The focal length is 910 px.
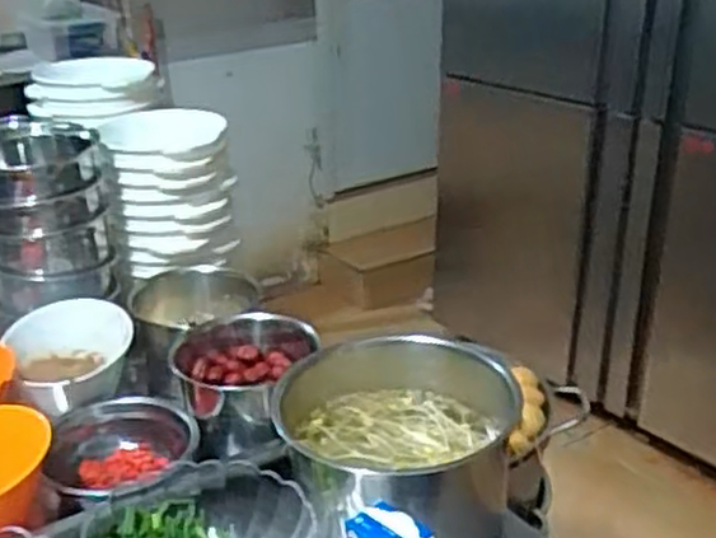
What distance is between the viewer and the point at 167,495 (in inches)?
32.77

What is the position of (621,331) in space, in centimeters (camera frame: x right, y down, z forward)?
(61.9, 15.0, 220.4)

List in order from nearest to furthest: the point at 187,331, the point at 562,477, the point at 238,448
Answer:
1. the point at 238,448
2. the point at 187,331
3. the point at 562,477

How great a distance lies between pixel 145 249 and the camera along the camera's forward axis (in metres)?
1.21

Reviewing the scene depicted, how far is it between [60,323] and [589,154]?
119.5 cm

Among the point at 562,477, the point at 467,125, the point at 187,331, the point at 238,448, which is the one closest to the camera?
the point at 238,448

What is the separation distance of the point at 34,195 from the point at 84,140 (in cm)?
11.7

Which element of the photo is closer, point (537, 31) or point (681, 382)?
point (537, 31)

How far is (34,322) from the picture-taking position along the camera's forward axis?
3.562 feet

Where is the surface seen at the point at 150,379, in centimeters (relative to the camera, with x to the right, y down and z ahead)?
(-26.2, 14.0, 112.5)

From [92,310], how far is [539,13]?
88.8 centimetres

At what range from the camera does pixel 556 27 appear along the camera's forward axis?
158.4 centimetres

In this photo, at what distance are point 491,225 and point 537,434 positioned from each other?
0.96m

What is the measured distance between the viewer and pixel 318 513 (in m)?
0.81

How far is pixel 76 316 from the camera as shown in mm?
1081

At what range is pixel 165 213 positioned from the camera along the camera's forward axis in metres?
1.20

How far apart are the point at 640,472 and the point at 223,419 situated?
154.5cm

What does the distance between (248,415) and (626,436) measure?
5.034 ft

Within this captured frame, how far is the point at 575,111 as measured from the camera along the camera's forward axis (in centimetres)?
178.2

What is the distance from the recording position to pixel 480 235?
2.09 meters

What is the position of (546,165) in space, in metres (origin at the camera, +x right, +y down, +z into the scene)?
(0.377, -0.206, 1.888)

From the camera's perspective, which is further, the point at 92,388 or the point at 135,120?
the point at 135,120
